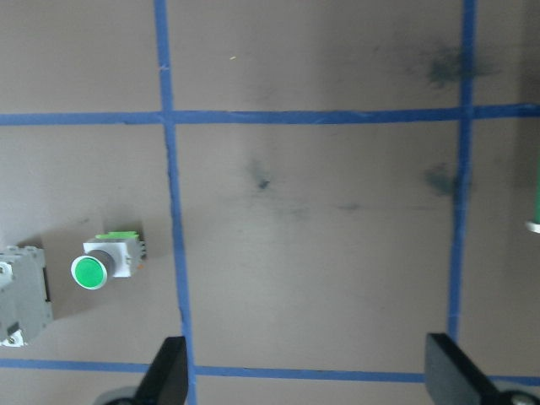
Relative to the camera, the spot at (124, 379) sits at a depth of 38.6 cm.
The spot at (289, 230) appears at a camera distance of 34.2 cm.
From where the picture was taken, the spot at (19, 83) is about 33.6 cm away.
